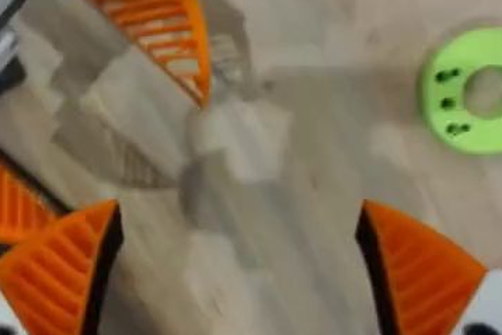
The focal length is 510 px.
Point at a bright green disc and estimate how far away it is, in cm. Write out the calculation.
Location: (487, 48)
Edges: (489, 28), (489, 153)
Size in the image = 153 - 28 = 125 px
Actual size ≈ 8.5 cm
Depth = focal length × actual size / size in the image = 510 × 8.5 / 125 = 34.7 cm
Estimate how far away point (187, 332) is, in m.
0.457
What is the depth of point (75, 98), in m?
0.430
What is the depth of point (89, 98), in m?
0.427
